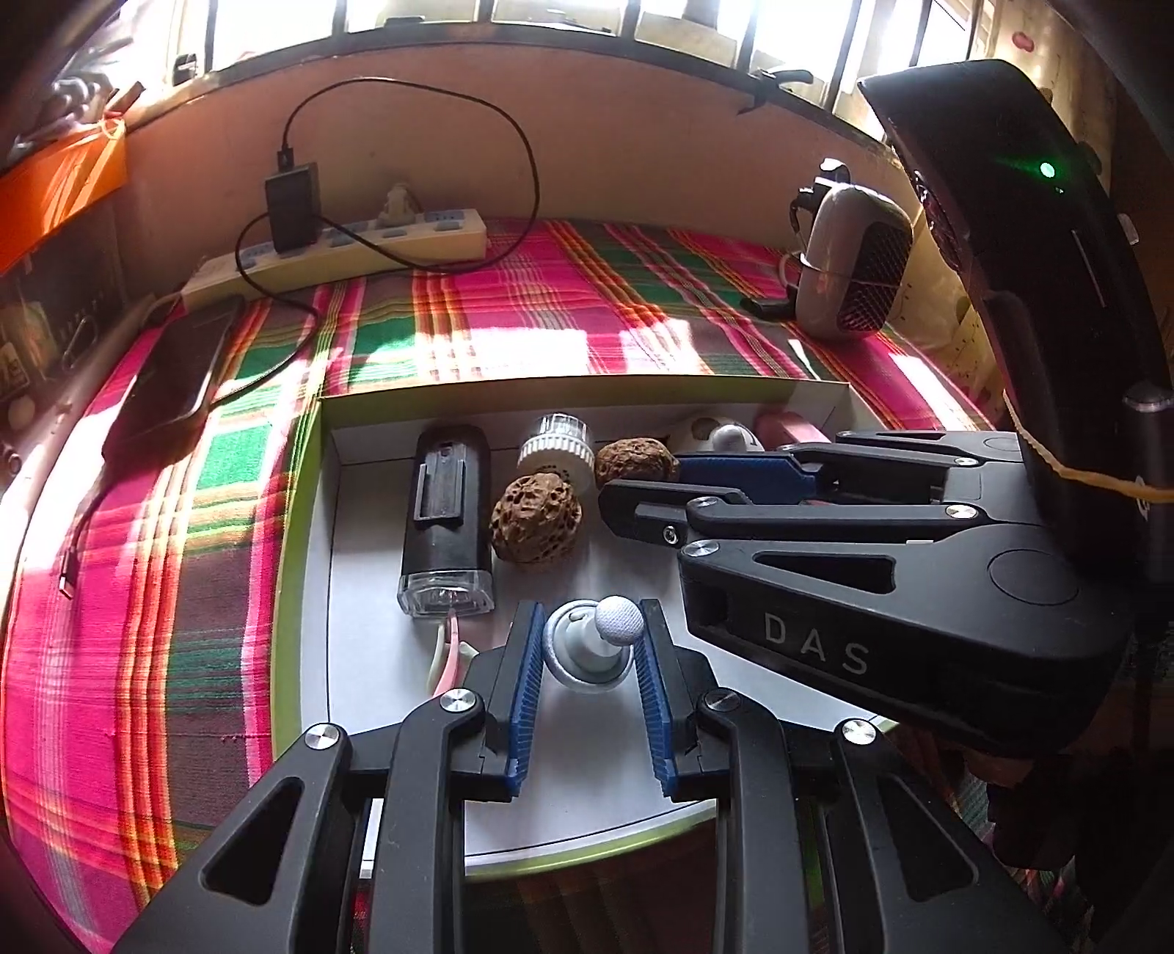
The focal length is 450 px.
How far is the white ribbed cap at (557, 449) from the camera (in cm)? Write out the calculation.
Physical size ≈ 2.4 cm
Opposite edges: (527, 439), (594, 463)
Size in the image = √((594 − 527)² + (463 − 439)²) = 71 px
Depth = focal length × physical size / size in the image = 450 × 2.4 / 71 = 15.2 cm
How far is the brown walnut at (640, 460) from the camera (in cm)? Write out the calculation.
Physical size ≈ 2.8 cm
Opposite edges: (594, 464), (675, 458)
Size in the image = √((675 − 594)² + (464 − 458)²) = 81 px
Depth = focal length × physical size / size in the image = 450 × 2.8 / 81 = 15.6 cm
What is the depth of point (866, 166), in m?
0.410
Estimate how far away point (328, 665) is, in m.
0.115
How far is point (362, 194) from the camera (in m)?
0.322
